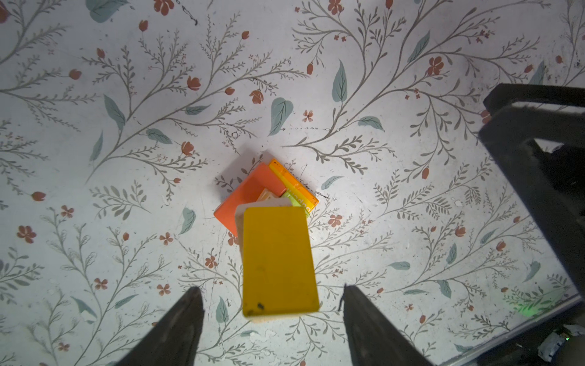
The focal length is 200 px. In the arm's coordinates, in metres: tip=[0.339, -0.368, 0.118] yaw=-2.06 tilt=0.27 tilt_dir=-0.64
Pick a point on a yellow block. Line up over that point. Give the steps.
Yellow block: at (278, 263)
Going straight down, the gripper lands at: (268, 211)
Error right in the picture ~ 0.002 m
Error up in the picture ~ 0.020 m, after correcting for the viewing angle (in raw pixels, the point is below the landing spot)
Picture right, in the arm's axes = (cos(yaw), sin(yaw)) = (cos(-2.06), sin(-2.06)) = (-0.470, -0.883)
Picture up, in the arm's axes = (-sin(yaw), cos(yaw)) = (0.883, -0.470)
Move = error right * picture right + error up * picture up = 0.002 * (-0.470, -0.883) + 0.020 * (0.883, -0.470) = (0.017, -0.011) m
New position = tip + move = (0.339, -0.368) + (0.017, -0.011) = (0.356, -0.379) m
Length of the move = sqrt(0.017**2 + (-0.011)**2) = 0.02025 m
Lined up already (within 0.02 m)? 0.02025 >= 0.02, so no
